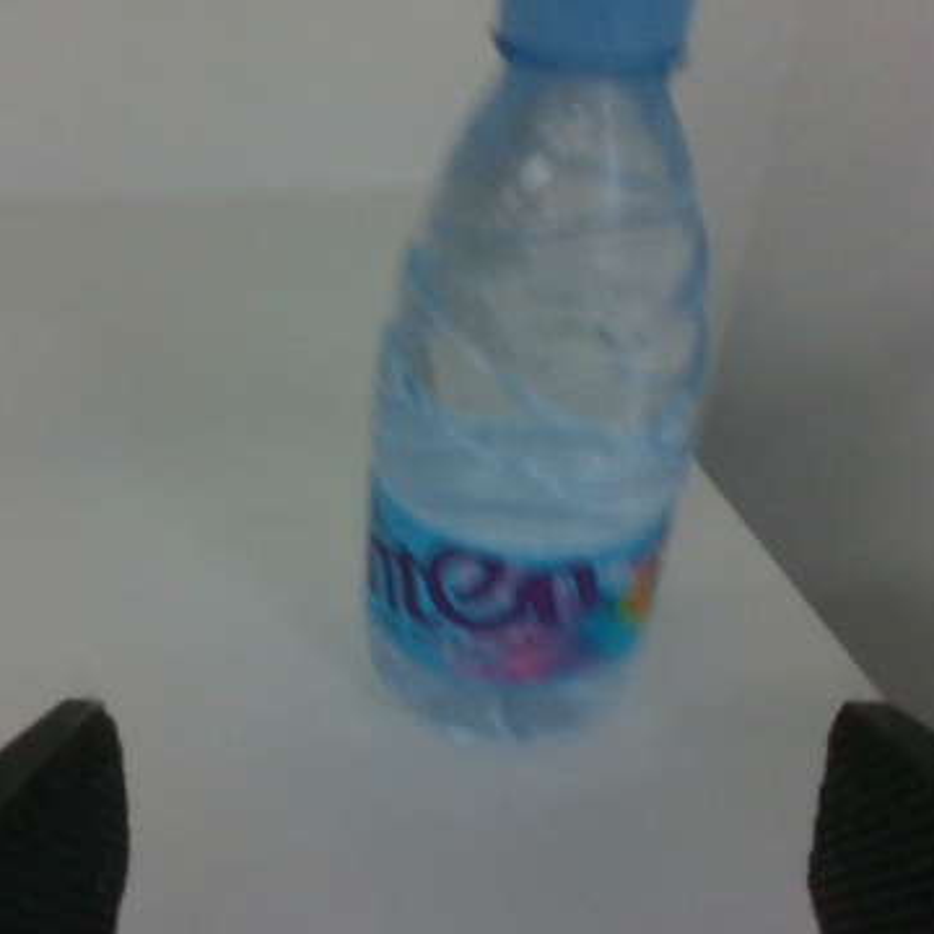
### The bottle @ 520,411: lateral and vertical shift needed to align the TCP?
right: 14 mm and up: 6 mm

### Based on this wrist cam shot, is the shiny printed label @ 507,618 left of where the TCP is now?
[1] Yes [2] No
[2]

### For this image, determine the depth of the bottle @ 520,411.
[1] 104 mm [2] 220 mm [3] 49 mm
[2]

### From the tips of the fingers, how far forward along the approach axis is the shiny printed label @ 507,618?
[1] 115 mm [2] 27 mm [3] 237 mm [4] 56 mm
[1]

